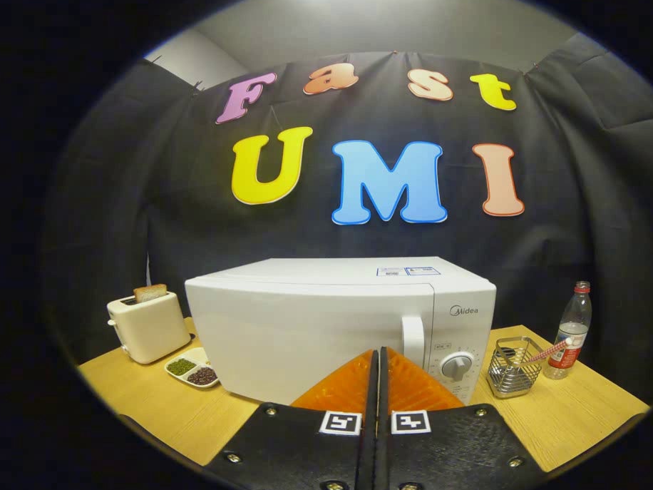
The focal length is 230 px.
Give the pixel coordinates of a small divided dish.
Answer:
(192,369)

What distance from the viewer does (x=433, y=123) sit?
614mm

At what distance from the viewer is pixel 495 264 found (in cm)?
53.8

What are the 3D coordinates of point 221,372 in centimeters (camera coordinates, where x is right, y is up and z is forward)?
(-17.9, -21.4, 28.5)

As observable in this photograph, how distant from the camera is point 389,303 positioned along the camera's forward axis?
20.5cm

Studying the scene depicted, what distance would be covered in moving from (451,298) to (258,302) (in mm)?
200

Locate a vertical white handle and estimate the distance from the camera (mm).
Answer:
(413, 339), 172 mm

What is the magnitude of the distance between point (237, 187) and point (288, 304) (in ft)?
2.16

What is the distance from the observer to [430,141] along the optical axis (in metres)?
0.61

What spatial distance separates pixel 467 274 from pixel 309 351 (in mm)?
210

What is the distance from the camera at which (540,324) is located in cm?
46.8

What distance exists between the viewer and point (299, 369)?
0.24 metres

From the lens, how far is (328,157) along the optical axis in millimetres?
683

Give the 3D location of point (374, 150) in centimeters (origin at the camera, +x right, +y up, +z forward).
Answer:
(13.0, 33.3, 64.8)

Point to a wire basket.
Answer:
(514,366)

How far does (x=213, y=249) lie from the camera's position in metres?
0.76

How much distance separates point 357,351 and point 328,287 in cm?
8.3

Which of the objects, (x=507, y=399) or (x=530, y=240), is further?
(x=530, y=240)

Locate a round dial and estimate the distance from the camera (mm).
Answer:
[456, 366], 188 mm

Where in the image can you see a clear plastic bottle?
(572, 334)

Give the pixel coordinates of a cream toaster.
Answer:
[148,326]

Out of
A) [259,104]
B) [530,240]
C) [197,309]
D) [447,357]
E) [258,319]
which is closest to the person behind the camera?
[447,357]

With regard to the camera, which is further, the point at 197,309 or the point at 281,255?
the point at 281,255
